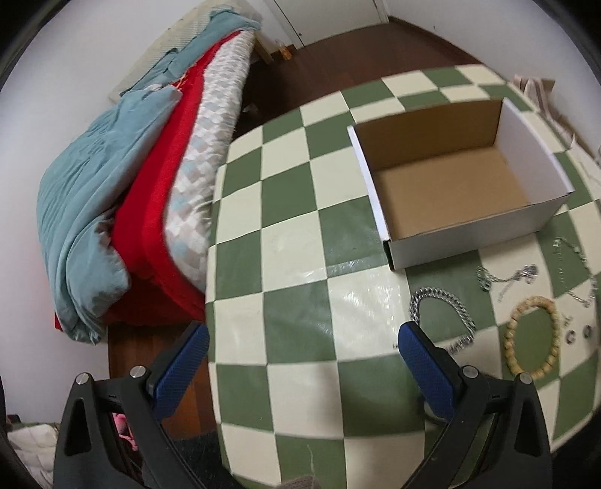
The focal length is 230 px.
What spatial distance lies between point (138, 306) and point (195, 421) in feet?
2.012

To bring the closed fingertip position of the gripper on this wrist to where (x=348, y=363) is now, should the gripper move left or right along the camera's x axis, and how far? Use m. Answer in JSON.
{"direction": "right", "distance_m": 0.041}

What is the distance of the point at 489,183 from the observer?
17.1 centimetres

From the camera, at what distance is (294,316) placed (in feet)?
0.726

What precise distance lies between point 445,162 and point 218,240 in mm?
301

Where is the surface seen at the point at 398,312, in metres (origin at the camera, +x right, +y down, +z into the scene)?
(0.082, 0.049, 0.181)

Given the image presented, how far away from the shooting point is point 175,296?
411mm

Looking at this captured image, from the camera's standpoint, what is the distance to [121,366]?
1068 millimetres

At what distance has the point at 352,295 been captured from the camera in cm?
20.5

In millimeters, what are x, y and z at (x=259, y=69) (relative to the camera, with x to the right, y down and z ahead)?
(-385, -1672, 1558)

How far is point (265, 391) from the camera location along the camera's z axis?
8.12 inches

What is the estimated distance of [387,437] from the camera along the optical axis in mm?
144

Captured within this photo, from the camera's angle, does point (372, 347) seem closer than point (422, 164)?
Yes

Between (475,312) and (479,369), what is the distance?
0.165 ft

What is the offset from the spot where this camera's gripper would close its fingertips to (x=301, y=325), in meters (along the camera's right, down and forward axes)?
(-0.001, 0.033, 0.085)

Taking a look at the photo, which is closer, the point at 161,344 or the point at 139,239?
the point at 139,239

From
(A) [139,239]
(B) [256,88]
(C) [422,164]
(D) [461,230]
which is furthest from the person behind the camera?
(B) [256,88]

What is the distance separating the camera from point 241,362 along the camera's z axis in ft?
0.751

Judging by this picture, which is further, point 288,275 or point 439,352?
point 288,275

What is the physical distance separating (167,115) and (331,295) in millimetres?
717

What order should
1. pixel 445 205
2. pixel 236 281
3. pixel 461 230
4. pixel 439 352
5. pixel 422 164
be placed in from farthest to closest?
pixel 236 281
pixel 422 164
pixel 445 205
pixel 461 230
pixel 439 352

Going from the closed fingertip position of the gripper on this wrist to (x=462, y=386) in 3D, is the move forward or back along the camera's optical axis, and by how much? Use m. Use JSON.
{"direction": "back", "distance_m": 0.074}

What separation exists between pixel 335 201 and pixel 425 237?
0.418 feet

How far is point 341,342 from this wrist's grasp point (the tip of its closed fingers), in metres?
0.084

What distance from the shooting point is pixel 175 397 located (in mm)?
67

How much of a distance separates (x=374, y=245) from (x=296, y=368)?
13.9 centimetres

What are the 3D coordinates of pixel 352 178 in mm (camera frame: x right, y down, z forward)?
(57, -86, 244)
